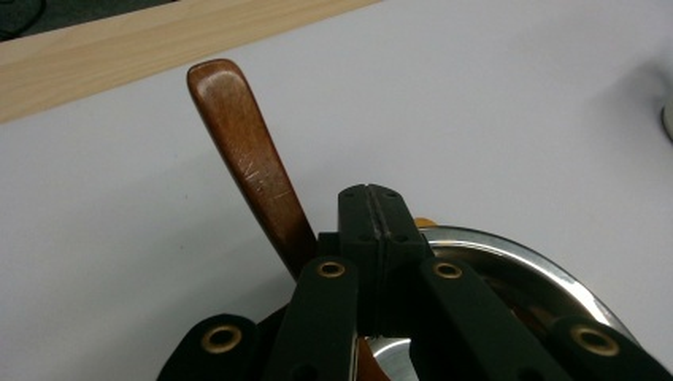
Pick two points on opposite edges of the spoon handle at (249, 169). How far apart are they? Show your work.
Real size ≈ 1.1 cm
Endpoints: (234, 177), (278, 155)
Size in the image = √((278 − 234)² + (177 − 155)²) = 49 px
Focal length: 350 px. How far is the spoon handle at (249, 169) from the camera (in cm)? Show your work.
Depth = focal length × real size ÷ size in the image = 350 × 1.1 ÷ 49 = 7.9 cm
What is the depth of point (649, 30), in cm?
33.9
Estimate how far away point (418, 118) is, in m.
0.223
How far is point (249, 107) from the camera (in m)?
0.075
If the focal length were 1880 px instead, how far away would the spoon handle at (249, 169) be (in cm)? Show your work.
Depth = focal length × real size ÷ size in the image = 1880 × 1.1 ÷ 49 = 42.2 cm
